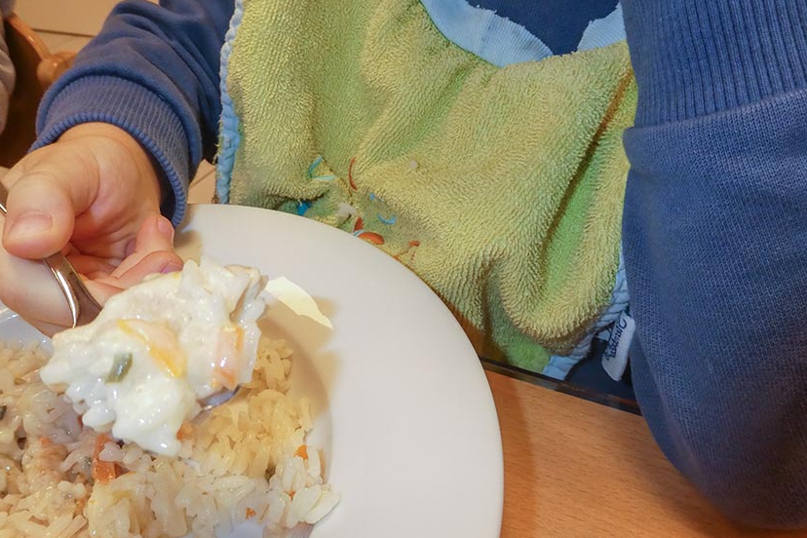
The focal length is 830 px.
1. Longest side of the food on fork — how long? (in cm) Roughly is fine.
~7 centimeters
